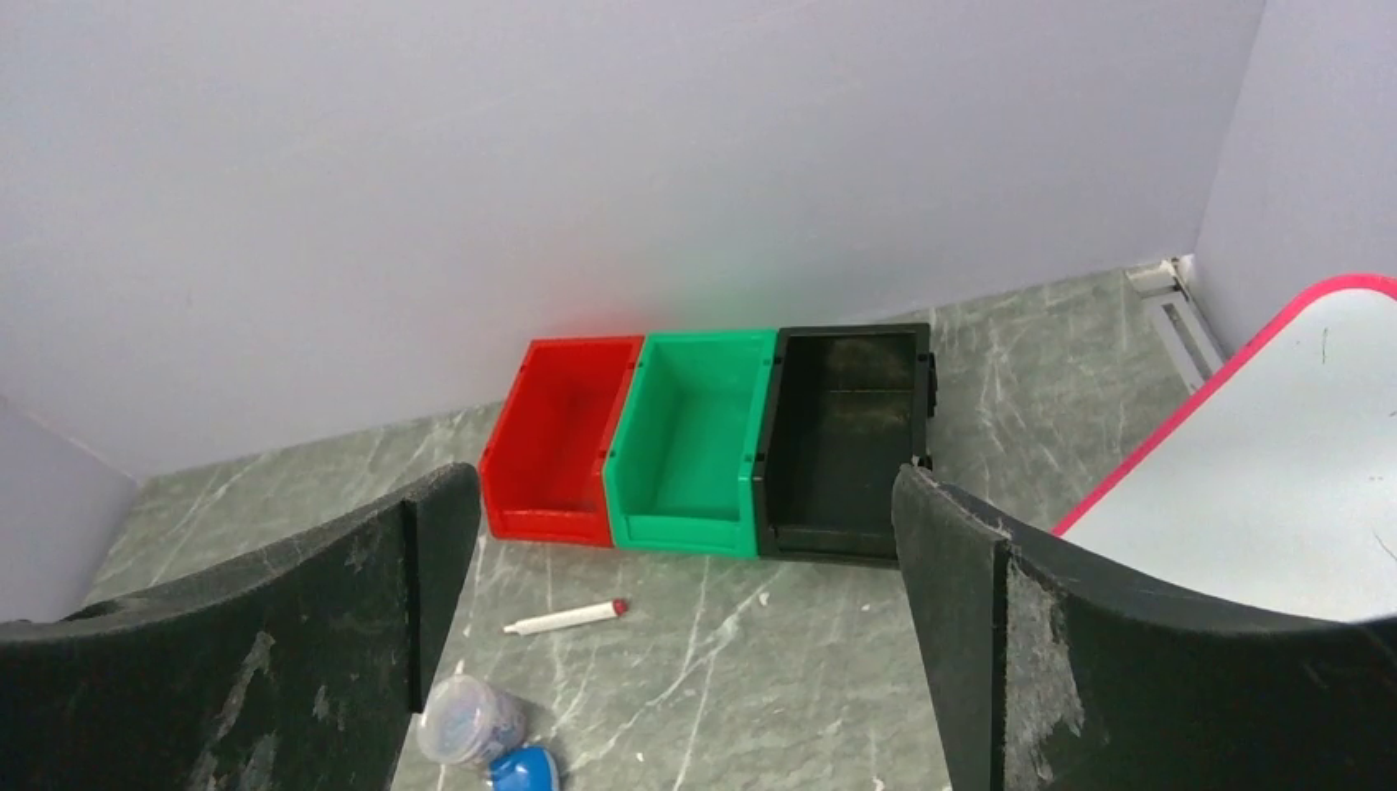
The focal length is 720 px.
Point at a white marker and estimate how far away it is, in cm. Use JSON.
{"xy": [603, 610], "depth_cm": 56.9}
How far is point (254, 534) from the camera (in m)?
0.755
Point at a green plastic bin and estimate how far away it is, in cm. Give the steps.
Pixel: (676, 473)
Edge pixels: (676, 549), (696, 334)
Apparent span = √((696 − 676)² + (549 − 334)²) = 216 px
Real span ≈ 18.1 cm
Depth = focal length × real span ÷ apparent span = 720 × 18.1 ÷ 216 = 60.3 cm
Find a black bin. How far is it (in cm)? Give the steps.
Pixel: (850, 391)
Edge pixels: (835, 560), (851, 326)
Apparent span = √((851 − 835)² + (560 − 326)²) = 235 px
Real span ≈ 18.7 cm
Depth = focal length × real span ÷ apparent span = 720 × 18.7 ÷ 235 = 57.3 cm
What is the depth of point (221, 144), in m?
0.528
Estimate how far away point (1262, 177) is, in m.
0.491
